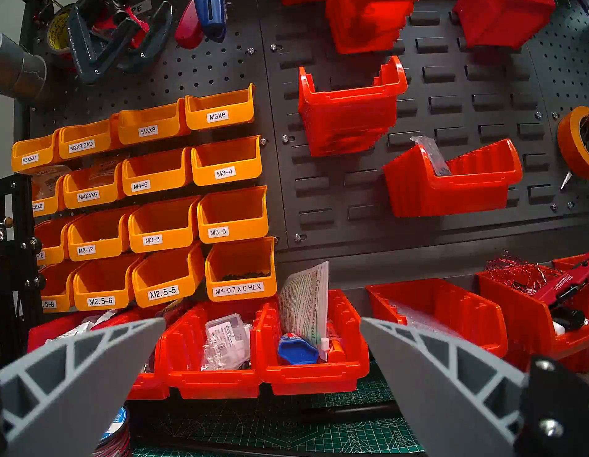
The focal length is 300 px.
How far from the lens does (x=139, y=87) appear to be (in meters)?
0.464

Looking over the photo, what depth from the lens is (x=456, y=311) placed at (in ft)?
1.151

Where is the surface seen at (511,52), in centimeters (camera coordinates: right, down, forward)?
(37.1, -29.6, 45.8)

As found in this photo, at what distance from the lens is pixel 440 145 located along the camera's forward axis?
45.5cm

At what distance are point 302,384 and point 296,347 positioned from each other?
0.128 feet

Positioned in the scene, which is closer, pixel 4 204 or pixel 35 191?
pixel 4 204

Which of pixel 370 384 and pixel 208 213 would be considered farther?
pixel 370 384

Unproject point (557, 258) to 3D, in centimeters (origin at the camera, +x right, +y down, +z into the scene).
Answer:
(43.8, 4.5, 45.7)

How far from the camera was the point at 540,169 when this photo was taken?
45.4 centimetres

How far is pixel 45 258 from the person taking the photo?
15.02 inches

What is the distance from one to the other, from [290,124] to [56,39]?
411 millimetres

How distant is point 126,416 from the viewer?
250 millimetres

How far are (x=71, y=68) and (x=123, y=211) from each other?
0.961 feet

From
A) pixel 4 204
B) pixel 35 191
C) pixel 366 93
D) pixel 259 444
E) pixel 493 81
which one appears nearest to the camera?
pixel 366 93

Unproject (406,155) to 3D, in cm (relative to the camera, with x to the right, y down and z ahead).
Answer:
(12.9, -8.4, 34.9)

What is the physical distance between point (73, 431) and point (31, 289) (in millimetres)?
396

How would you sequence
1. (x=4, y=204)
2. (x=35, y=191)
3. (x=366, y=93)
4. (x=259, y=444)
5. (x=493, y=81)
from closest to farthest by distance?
(x=366, y=93) < (x=259, y=444) < (x=4, y=204) < (x=35, y=191) < (x=493, y=81)

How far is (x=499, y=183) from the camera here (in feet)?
0.963

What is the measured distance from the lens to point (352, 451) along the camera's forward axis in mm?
300

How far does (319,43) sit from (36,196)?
51.5 centimetres

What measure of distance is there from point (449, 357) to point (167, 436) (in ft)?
1.303

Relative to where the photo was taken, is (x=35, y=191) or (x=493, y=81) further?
(x=493, y=81)

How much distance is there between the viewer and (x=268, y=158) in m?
0.459
